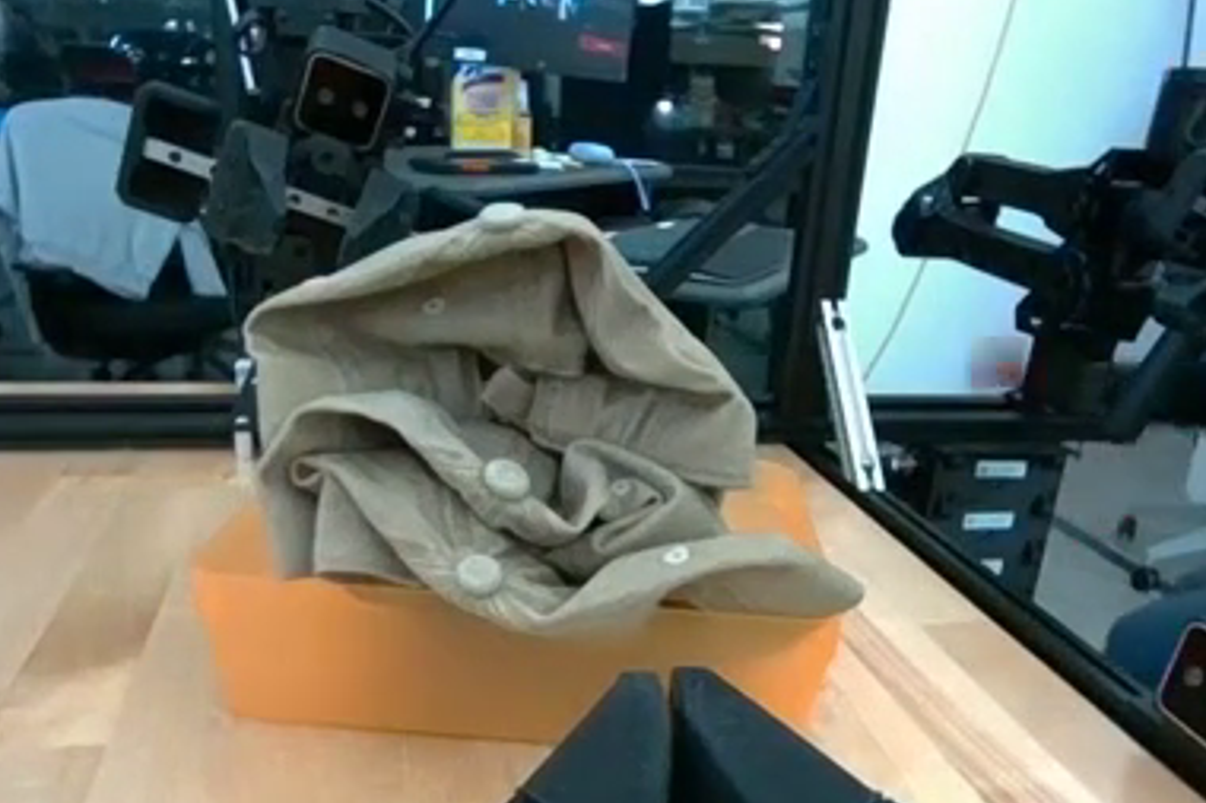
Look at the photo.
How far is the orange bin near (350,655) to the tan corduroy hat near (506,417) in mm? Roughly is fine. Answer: Measured point to point, the orange bin near (350,655) and the tan corduroy hat near (506,417) are 115 millimeters apart.
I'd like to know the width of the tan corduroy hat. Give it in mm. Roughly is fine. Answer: The true width of the tan corduroy hat is 180 millimeters.
